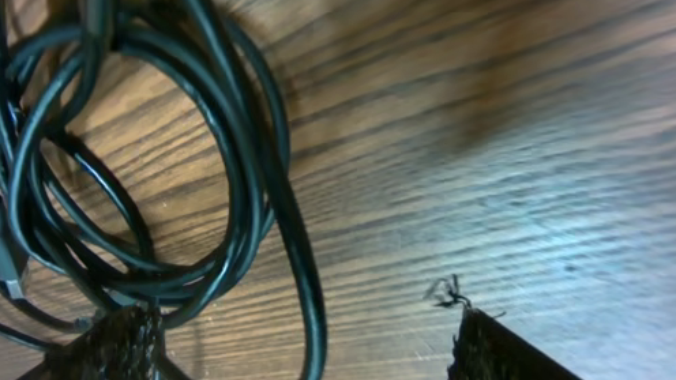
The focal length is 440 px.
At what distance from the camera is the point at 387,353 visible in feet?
0.547

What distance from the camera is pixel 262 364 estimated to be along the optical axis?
0.189 m

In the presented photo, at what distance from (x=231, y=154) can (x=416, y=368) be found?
10.6 cm

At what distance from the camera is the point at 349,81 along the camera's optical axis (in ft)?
0.392

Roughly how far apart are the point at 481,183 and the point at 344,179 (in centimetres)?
3.9

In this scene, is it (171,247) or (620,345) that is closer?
(620,345)

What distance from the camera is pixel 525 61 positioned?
0.107m

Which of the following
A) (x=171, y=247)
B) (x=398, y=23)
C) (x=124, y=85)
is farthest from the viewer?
(x=171, y=247)

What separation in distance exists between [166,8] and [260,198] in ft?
0.201

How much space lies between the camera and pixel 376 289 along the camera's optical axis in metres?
0.153

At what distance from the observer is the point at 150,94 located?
0.137 m

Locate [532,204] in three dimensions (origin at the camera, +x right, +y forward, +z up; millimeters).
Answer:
(53, 125, -4)

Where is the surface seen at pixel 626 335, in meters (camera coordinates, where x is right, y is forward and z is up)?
(0.085, 0.137, -0.043)

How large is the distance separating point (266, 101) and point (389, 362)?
107 mm

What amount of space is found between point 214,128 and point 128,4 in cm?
4.7

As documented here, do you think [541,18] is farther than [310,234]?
No

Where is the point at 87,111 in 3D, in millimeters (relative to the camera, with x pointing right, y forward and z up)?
(-87, 146, 27)

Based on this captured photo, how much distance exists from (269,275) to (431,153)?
0.076 meters

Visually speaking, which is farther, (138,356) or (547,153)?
(547,153)

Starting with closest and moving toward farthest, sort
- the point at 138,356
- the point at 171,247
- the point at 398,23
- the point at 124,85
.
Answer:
the point at 138,356 < the point at 398,23 < the point at 124,85 < the point at 171,247

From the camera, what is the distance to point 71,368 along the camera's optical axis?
0.207ft

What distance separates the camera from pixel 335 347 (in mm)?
172

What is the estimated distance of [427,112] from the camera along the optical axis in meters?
0.119
